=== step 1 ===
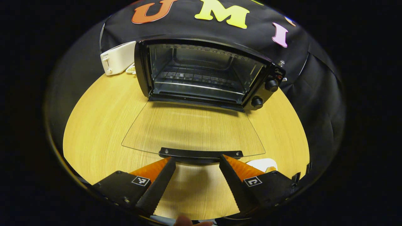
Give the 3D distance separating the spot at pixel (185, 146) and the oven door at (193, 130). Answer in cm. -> Approx. 4.5 centimetres
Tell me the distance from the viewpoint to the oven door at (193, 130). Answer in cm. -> Approx. 22.3 centimetres
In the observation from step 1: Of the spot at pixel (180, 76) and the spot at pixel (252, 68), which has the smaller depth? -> The spot at pixel (252, 68)
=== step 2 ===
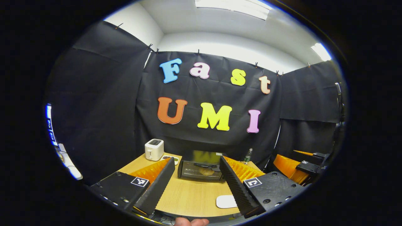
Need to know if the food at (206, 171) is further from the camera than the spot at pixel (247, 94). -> No
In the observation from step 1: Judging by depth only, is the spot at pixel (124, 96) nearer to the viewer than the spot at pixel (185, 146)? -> No
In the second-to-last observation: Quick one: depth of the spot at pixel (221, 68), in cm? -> Approx. 35.5 centimetres
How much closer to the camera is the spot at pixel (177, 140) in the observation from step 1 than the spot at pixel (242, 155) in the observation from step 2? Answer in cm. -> 76.6 centimetres
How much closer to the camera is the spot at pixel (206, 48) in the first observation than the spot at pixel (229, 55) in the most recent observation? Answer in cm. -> 92.1 centimetres
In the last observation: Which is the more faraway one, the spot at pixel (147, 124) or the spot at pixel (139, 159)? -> The spot at pixel (147, 124)
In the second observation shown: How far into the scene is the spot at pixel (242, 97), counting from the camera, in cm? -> Approx. 102.9 centimetres
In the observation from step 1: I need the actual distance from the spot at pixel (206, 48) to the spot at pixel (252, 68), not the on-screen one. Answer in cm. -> Approx. 12.5 centimetres
